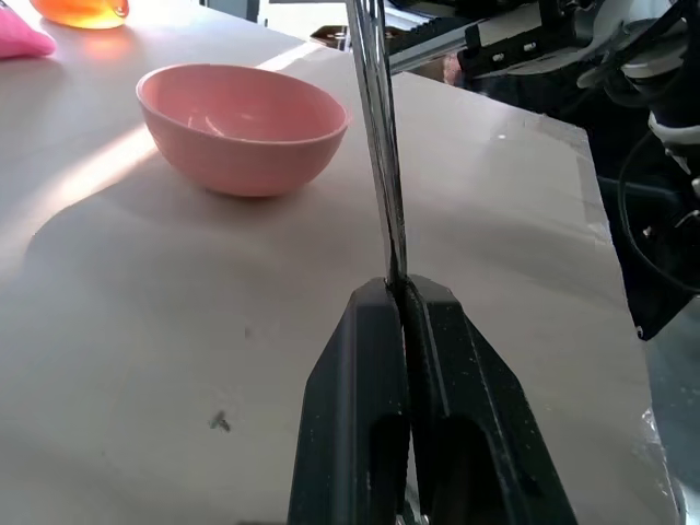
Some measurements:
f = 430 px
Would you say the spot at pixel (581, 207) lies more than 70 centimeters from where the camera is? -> no
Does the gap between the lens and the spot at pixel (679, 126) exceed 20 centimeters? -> yes
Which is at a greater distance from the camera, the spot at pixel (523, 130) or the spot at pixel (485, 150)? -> the spot at pixel (523, 130)
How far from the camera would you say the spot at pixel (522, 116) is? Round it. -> approximately 60 centimeters
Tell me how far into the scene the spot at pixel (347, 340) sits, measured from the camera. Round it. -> approximately 7 centimeters
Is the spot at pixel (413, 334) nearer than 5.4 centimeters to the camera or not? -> no
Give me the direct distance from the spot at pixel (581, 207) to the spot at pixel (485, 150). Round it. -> approximately 12 centimeters
